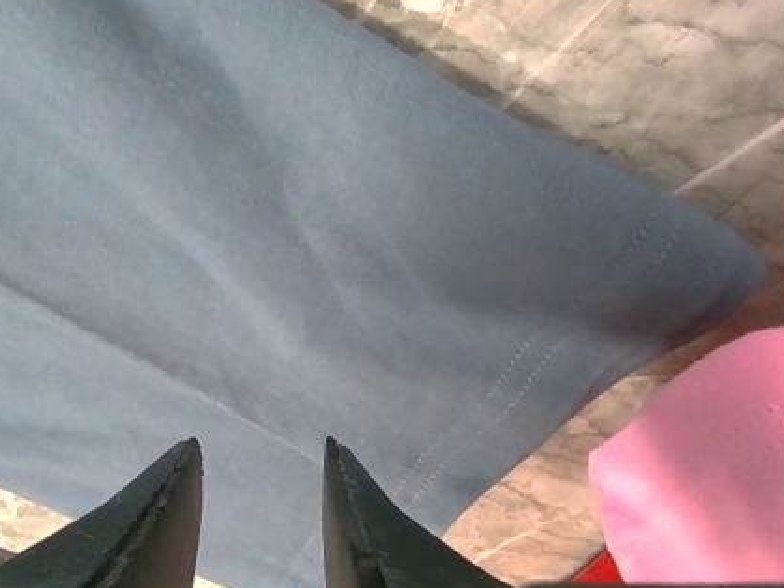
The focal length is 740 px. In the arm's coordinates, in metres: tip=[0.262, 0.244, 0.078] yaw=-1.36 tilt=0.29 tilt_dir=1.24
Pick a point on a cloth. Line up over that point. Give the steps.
Cloth: at (60, 201)
Spot straight below the gripper: (329, 279)
Error right in the image ≈ -0.075 m
Error up in the image ≈ 0.015 m
Image right, in the arm's axes = (cos(yaw), sin(yaw)) = (cos(-1.36), sin(-1.36)) = (0.209, -0.978)
Image up, in the arm's axes = (-sin(yaw), cos(yaw)) = (0.978, 0.209)
Move = error right · image right + error up · image up = -0.075 · (0.209, -0.978) + 0.015 · (0.978, 0.209) = (-0.001, 0.076) m
Target = tip + move = (0.262, 0.244) + (-0.001, 0.076) = (0.261, 0.320) m
Length of the move = √((-0.001)² + 0.076²) = 0.076 m
Lined up to begin with (within 0.02 m)? 0.076 ≥ 0.02, so no
